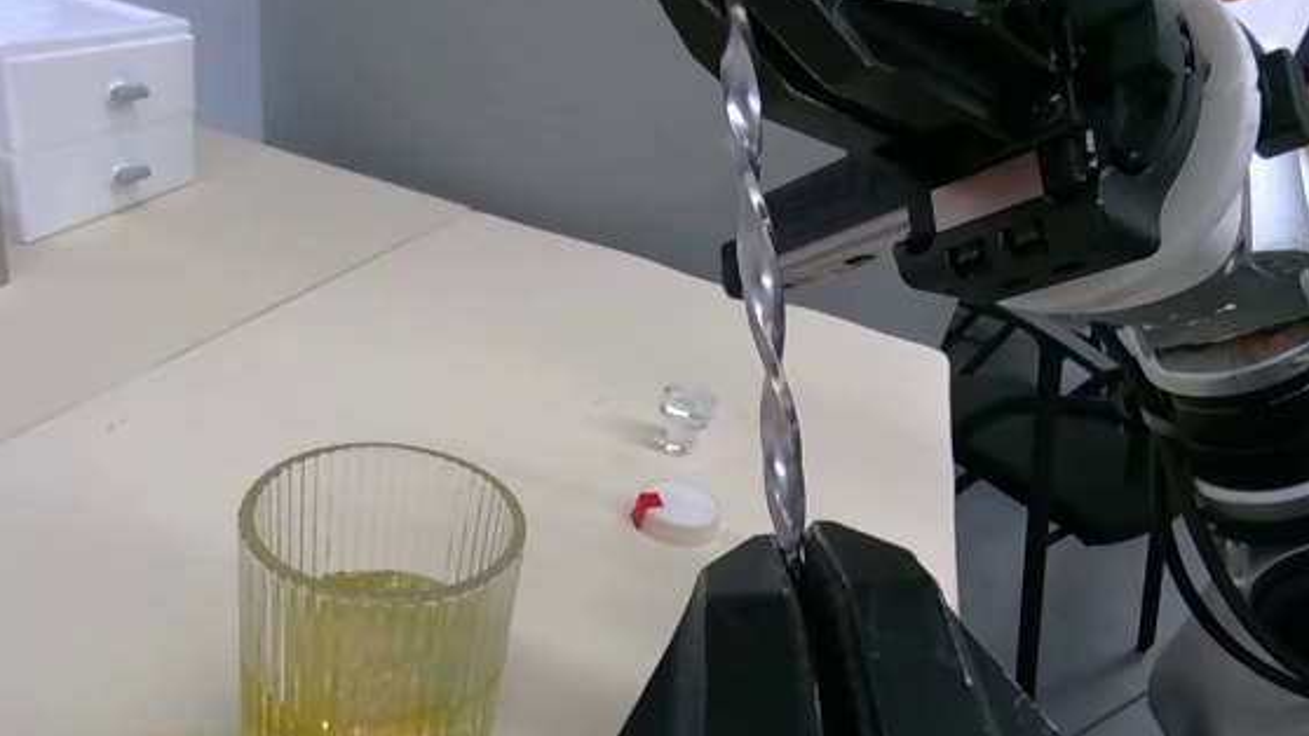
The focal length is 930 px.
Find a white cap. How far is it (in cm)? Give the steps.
Pixel: (674, 514)
Edge pixels: (635, 501), (717, 525)
Size in the image = sqrt((717 - 635)**2 + (525 - 501)**2) = 85 px
Actual size ~ 3.8 cm
Distance = focal length * actual size / size in the image = 930 * 3.8 / 85 = 41.6 cm
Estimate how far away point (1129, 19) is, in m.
0.14
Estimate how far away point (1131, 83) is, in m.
0.14
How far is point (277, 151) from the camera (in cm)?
72.5
